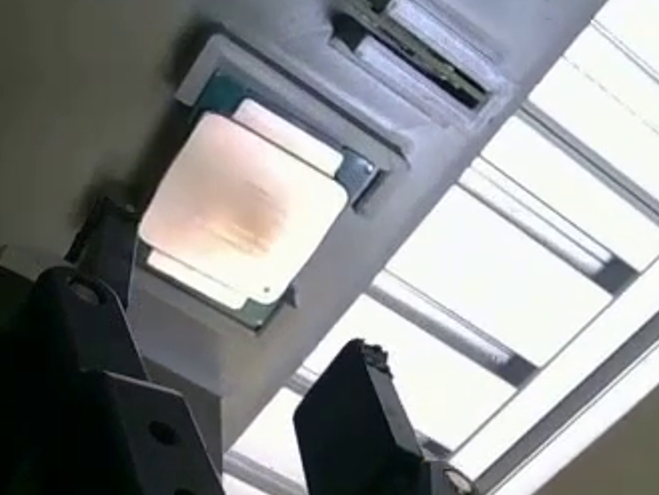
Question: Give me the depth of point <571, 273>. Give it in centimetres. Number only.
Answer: 24.4

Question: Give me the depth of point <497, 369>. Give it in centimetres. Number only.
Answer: 25.6

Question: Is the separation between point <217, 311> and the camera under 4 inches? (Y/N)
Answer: N.

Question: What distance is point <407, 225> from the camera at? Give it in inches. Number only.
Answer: 8.7

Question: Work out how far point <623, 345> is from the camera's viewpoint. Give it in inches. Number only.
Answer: 10.1

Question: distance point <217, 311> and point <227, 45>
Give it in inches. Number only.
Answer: 2.7

